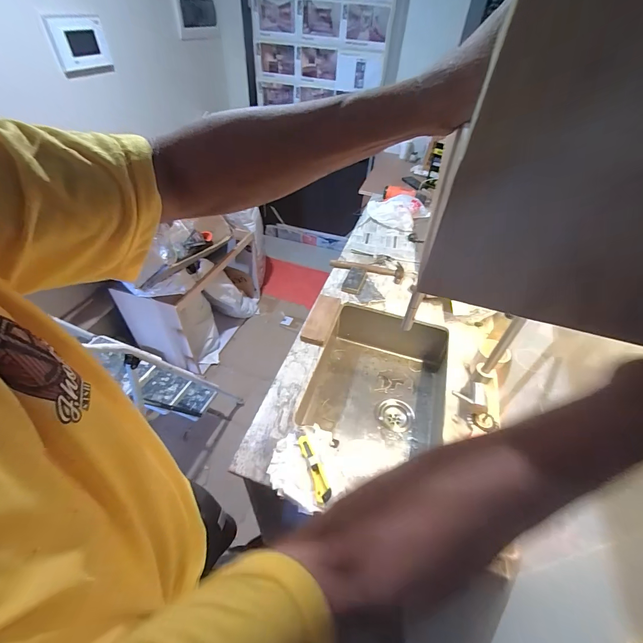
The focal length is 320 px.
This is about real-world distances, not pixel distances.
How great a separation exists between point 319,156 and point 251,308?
2.163 metres

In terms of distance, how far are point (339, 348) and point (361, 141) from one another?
1.070 metres

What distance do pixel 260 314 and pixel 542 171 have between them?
91.46 inches

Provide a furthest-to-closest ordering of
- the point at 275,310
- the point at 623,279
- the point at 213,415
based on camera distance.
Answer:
the point at 275,310
the point at 213,415
the point at 623,279

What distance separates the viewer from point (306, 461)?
735mm

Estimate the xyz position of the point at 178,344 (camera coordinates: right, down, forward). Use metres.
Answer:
(-0.776, 0.126, 1.759)

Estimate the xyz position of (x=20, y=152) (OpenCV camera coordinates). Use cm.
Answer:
(-19.5, -11.0, 21.1)

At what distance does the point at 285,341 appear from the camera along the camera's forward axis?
2322 mm

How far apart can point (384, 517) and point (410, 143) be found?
2.411 meters

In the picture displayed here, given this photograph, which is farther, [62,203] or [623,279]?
[62,203]

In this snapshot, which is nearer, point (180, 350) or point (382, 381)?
point (382, 381)

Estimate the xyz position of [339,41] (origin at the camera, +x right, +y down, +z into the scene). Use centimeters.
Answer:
(10.1, -158.9, 184.3)

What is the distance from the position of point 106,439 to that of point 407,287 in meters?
1.117

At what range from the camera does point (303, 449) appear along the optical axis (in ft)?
2.468

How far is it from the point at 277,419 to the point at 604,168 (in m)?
0.779

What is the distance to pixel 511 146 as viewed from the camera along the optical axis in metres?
0.181

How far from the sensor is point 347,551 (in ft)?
0.704

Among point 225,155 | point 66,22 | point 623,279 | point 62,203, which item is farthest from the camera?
point 66,22

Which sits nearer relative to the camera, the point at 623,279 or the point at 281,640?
the point at 281,640

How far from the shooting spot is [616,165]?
18.1cm

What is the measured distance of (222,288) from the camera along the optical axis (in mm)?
1972

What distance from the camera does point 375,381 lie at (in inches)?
47.83

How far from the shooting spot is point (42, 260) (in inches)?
10.33
